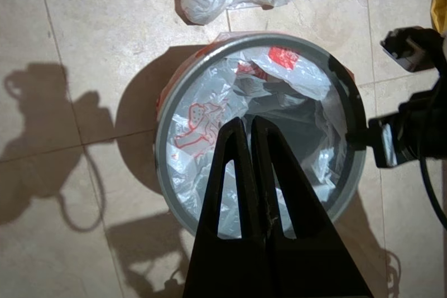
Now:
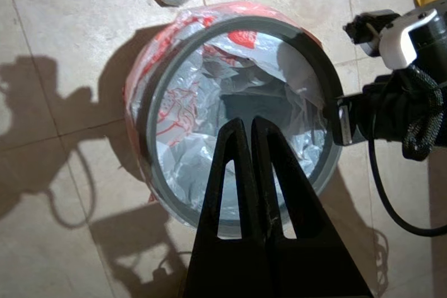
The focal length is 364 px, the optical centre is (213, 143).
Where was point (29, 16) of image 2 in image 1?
[62, 29]
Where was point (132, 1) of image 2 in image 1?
[160, 19]
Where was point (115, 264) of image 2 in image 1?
[129, 270]
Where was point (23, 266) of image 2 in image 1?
[40, 269]
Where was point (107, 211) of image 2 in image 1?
[123, 218]
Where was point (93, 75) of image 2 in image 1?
[119, 87]
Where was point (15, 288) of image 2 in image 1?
[31, 291]
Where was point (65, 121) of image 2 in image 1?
[90, 130]
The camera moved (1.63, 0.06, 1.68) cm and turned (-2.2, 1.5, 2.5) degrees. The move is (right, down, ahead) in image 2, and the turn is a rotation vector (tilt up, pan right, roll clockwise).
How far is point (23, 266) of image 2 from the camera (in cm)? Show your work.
In image 1: (40, 269)
Lens distortion: small
With the camera's turn undone = (40, 269) rotated by (2.2, -1.5, -2.5) degrees = (36, 263)
Shift in x = 36 - 23 = 13 px
Pixels from centre = 36 - 213 = -177 px
Depth = (focal length * move right - pixels from centre * move ahead) / shift = (364 * 1.63 - (-177) * 1.68) / 13 = (593.32 - (-297.36)) / 13 = 890.68 / 13 = 68.5 cm
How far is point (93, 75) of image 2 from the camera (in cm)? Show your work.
In image 1: (119, 87)
Lens distortion: small
With the camera's turn undone = (119, 87) rotated by (2.2, -1.5, -2.5) degrees = (105, 77)
Shift in x = 105 - 93 = 12 px
Pixels from centre = 105 - 213 = -108 px
Depth = (focal length * move right - pixels from centre * move ahead) / shift = (364 * 1.63 - (-108) * 1.68) / 12 = (593.32 - (-181.44)) / 12 = 774.76 / 12 = 64.6 cm
